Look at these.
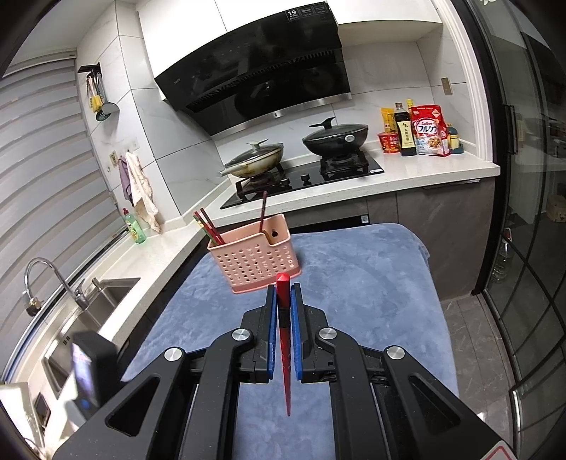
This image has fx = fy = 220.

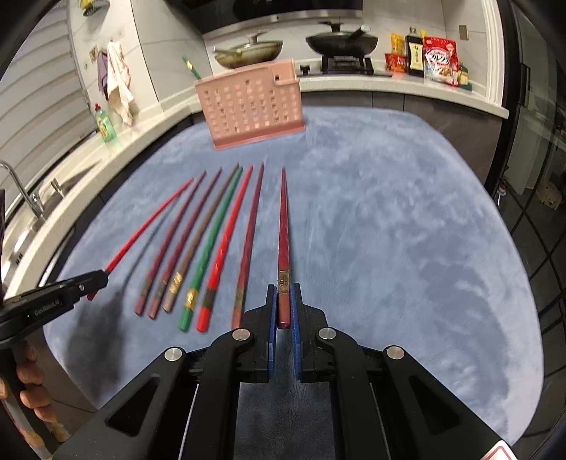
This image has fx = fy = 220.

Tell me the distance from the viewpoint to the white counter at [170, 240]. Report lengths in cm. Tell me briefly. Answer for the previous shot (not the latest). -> Close to 89.3 cm.
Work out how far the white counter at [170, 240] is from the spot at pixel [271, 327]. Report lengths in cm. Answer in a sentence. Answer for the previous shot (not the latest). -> It comes to 95.5 cm.
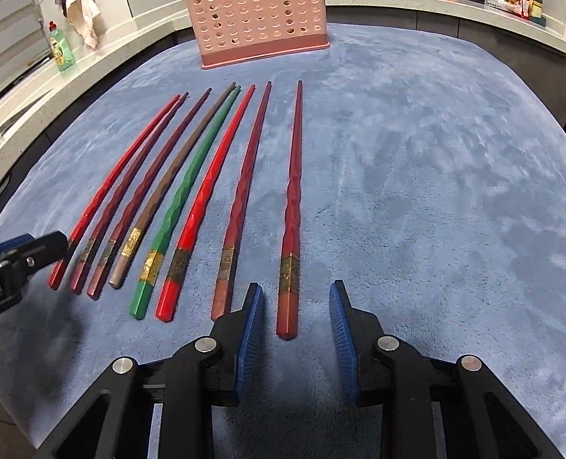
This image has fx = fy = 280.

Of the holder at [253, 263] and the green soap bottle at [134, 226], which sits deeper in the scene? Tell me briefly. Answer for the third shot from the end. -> Probably the green soap bottle.
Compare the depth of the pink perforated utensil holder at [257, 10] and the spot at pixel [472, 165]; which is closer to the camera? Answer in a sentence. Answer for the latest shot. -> That's the spot at pixel [472, 165].
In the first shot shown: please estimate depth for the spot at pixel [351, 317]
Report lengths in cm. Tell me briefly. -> Around 38.2 cm.
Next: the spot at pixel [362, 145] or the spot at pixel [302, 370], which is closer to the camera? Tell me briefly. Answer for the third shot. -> The spot at pixel [302, 370].
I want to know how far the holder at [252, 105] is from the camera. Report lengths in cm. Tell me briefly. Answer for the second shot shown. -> Maybe 33.8 cm.
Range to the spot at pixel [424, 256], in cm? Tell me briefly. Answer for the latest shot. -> Close to 12.7 cm.
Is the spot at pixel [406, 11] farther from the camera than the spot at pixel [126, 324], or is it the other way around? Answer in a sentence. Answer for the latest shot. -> The spot at pixel [406, 11] is further away.
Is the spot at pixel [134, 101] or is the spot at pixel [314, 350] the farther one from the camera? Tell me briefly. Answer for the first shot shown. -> The spot at pixel [134, 101].
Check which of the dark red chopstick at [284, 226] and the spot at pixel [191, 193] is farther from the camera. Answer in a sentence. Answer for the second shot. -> That's the spot at pixel [191, 193].
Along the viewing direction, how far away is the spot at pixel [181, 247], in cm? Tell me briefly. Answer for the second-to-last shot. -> 22.0 cm from the camera.
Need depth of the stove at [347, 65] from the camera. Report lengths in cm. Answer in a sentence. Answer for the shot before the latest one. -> The stove at [347, 65] sits about 70.8 cm away.
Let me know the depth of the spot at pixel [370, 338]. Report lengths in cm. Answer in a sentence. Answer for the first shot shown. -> The camera is 32.9 cm from the spot at pixel [370, 338].
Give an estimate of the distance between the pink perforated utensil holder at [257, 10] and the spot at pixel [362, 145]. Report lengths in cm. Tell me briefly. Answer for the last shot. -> approx 25.5 cm
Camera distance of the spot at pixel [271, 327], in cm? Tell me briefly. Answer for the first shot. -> Around 8.5 cm.
